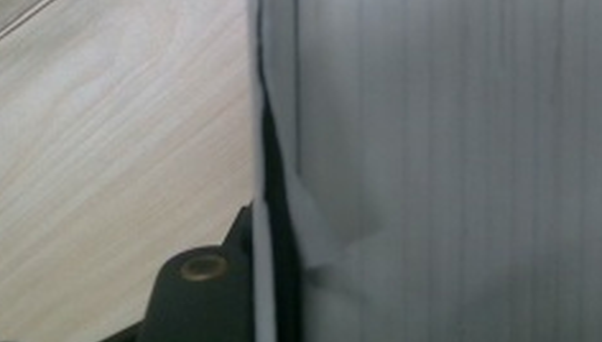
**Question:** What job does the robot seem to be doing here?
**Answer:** It may be handling or moving up to a large grey lined object, but the exact task can't be told from this view.

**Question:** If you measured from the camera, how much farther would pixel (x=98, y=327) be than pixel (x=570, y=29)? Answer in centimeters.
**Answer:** Something like 25.1cm.

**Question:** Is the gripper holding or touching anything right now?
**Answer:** Possibly the large grey lined object, but it's unclear.

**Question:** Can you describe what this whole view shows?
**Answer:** A large grey surface with faint vertical lines fills the right side, with a thin pale edge and a dark gap running along its left. On the left is a light wood-grain surface, and a dark part with a round, brownish ring sits at the bottom. The picture is close-up and somewhat blurry.

